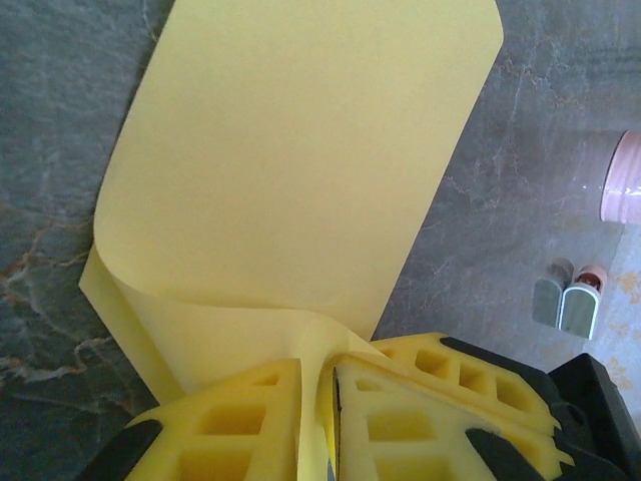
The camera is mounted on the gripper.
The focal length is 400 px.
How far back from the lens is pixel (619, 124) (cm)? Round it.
35 centimeters
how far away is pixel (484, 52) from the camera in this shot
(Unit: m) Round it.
0.15 meters
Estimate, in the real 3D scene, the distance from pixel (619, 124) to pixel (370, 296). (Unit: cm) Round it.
36 centimeters
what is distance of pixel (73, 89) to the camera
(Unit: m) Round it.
0.06 meters
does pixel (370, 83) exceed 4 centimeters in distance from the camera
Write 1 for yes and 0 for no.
1
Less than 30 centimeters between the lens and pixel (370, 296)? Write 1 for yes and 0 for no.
1
